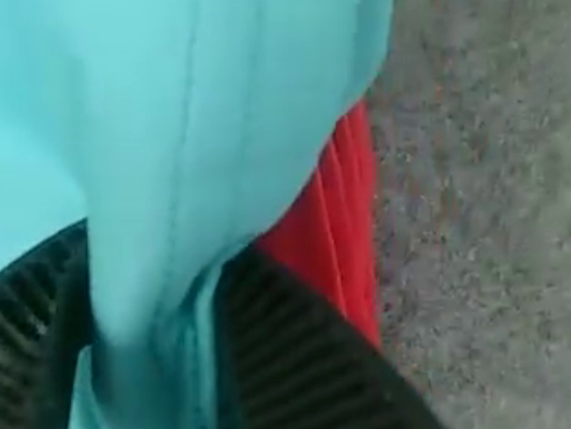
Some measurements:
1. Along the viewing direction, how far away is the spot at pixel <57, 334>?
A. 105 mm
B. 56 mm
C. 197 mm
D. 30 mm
A.
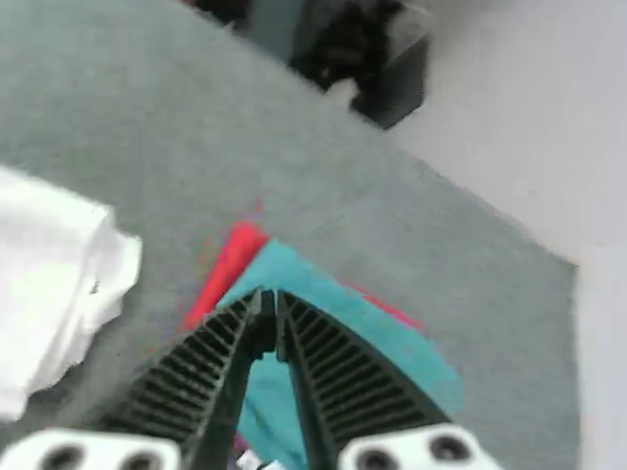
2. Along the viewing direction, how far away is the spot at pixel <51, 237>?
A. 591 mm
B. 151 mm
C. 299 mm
C.
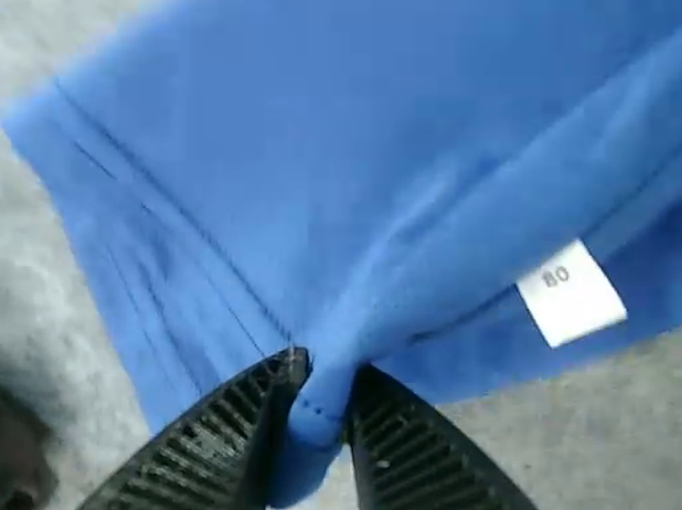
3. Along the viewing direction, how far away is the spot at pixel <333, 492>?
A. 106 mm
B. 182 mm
B.
